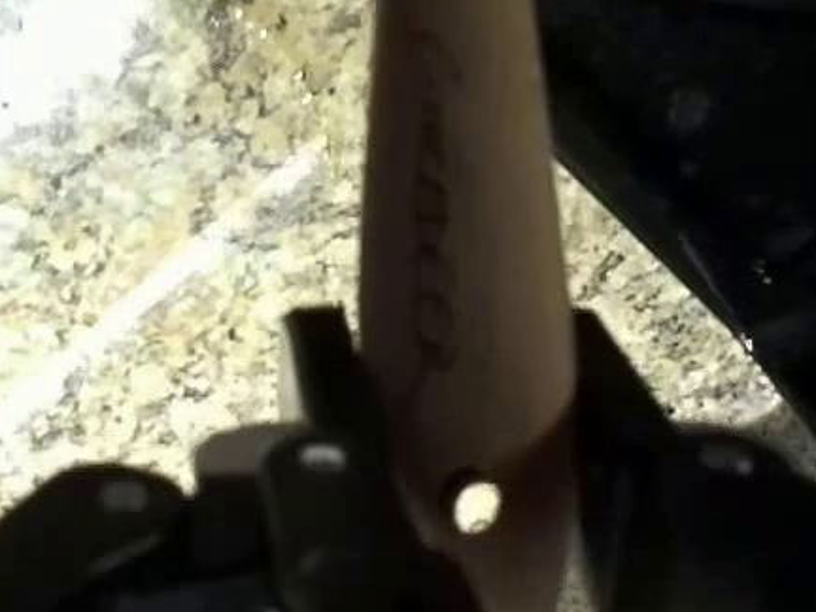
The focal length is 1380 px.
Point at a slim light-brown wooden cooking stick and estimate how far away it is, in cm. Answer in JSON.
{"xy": [465, 119], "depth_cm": 15.0}
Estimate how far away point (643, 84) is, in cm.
42.2
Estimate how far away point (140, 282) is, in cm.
51.6
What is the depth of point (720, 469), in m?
0.125
